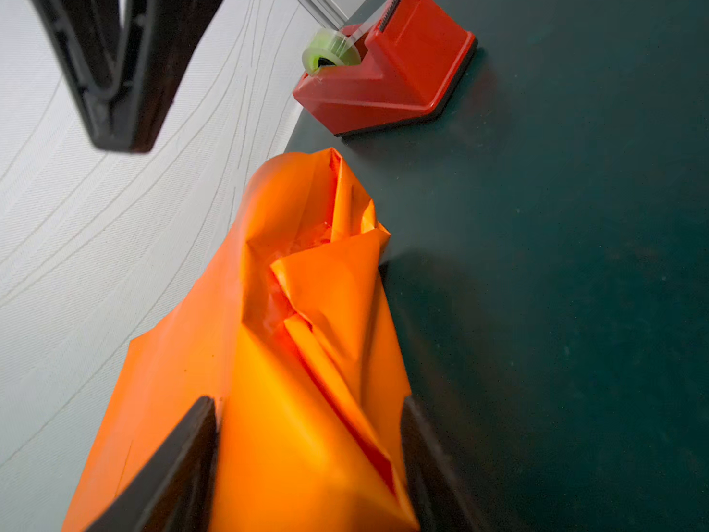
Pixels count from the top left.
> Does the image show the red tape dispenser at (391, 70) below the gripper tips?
No.
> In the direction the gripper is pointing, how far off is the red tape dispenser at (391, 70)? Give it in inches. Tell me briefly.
That'd be 6.7 inches.
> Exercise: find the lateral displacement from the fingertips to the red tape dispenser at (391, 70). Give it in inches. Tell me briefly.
From here, 2.1 inches right.
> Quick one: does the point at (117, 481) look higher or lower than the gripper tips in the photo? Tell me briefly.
In the photo, the point at (117, 481) appears lower than the gripper tips.
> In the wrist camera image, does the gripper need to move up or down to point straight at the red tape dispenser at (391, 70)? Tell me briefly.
Shift up.
